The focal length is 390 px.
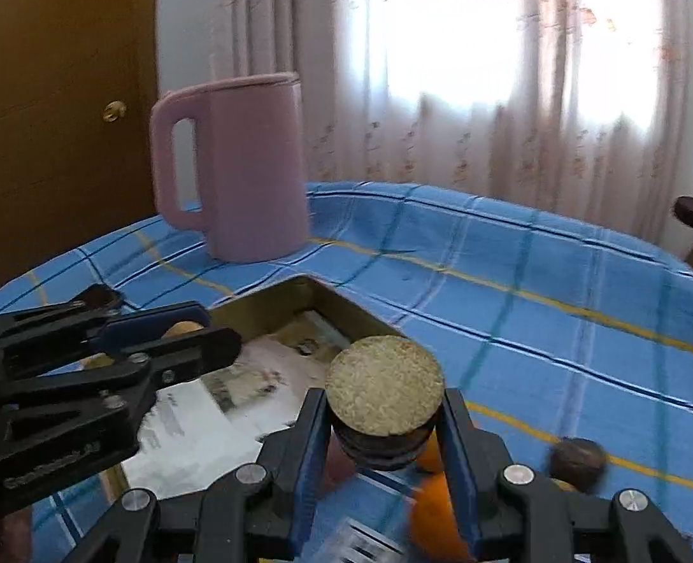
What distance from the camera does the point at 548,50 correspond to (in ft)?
3.60

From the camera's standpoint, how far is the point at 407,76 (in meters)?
1.05

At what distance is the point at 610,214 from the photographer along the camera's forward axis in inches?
66.10

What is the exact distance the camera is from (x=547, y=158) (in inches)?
51.63

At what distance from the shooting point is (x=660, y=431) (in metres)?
0.20

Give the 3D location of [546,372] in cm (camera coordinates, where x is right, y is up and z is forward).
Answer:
(15.2, -6.9, 26.6)

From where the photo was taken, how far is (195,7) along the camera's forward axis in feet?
2.51

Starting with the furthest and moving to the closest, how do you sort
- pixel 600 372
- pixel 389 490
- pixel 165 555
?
pixel 600 372 → pixel 389 490 → pixel 165 555

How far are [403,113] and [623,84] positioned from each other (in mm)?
1256

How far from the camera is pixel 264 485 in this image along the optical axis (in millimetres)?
75

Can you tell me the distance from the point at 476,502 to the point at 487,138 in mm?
1369

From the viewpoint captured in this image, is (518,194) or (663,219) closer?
(518,194)

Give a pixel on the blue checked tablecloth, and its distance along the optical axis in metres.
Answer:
[599,318], 0.307 metres

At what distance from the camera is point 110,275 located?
1.385 ft

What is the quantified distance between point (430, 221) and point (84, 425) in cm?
40.7

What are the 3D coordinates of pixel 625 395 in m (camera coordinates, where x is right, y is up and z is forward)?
(0.208, -0.085, 0.231)

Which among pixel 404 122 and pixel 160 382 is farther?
pixel 404 122

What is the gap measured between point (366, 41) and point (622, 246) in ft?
3.04
